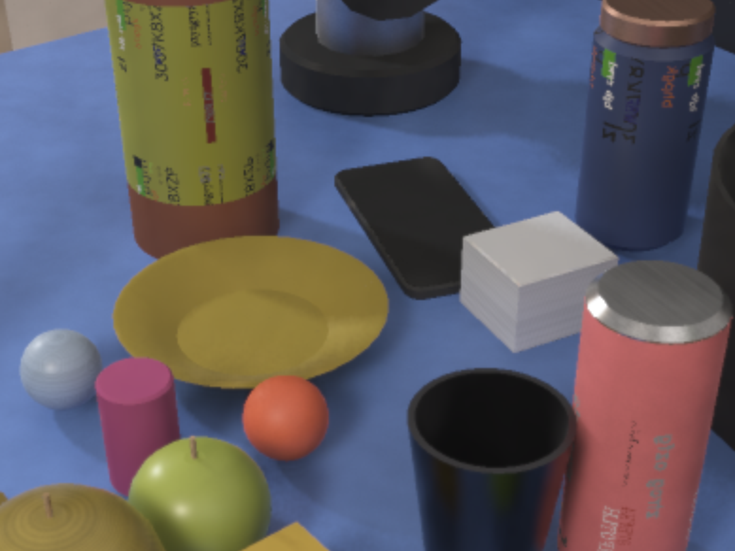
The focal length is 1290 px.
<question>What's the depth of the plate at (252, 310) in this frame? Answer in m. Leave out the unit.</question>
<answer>0.700</answer>
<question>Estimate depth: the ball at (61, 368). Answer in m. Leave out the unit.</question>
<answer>0.608</answer>
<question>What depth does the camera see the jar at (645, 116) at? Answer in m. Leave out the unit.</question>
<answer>0.707</answer>
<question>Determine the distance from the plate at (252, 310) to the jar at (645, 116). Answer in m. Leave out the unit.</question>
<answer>0.237</answer>
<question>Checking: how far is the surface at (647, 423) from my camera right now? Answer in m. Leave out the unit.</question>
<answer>0.475</answer>
